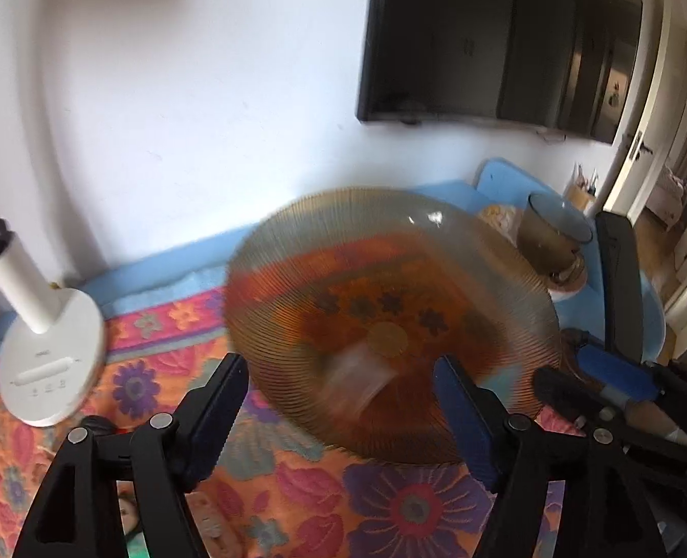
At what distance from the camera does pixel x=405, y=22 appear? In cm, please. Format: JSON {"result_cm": 19}
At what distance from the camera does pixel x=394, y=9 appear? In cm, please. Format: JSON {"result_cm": 18}
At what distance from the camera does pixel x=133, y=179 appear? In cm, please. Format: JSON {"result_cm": 26}
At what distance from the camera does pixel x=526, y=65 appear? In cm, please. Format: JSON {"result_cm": 28}
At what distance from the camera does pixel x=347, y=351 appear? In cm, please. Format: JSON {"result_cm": 26}
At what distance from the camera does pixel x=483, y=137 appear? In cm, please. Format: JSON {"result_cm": 49}
